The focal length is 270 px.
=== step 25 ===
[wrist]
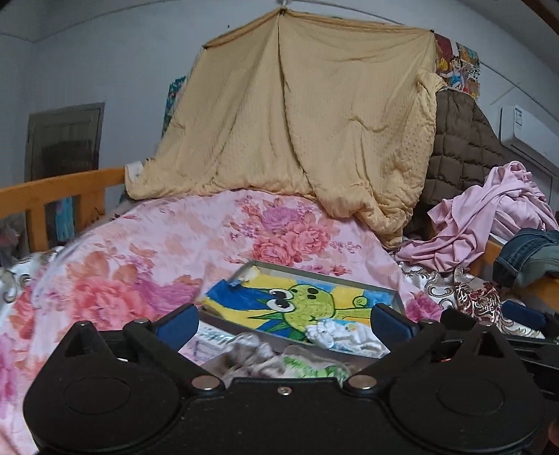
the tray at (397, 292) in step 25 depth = 54.3 cm.
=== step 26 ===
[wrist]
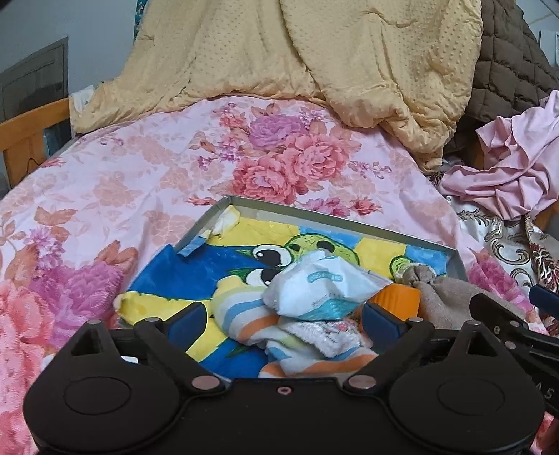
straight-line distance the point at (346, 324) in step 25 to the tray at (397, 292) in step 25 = 21.4 cm.
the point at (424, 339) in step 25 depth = 7.5 cm.
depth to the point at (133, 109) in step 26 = 56.1 cm.
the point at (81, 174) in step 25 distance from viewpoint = 55.5 cm.
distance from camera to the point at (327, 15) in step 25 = 111.9 cm.
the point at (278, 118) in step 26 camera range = 58.5 cm.
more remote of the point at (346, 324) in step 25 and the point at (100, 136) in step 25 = The point at (100, 136) in step 25.
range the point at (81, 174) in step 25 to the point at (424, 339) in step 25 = 76.8 cm.
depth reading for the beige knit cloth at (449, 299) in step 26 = 21.8 cm.
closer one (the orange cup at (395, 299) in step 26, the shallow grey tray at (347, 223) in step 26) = The orange cup.
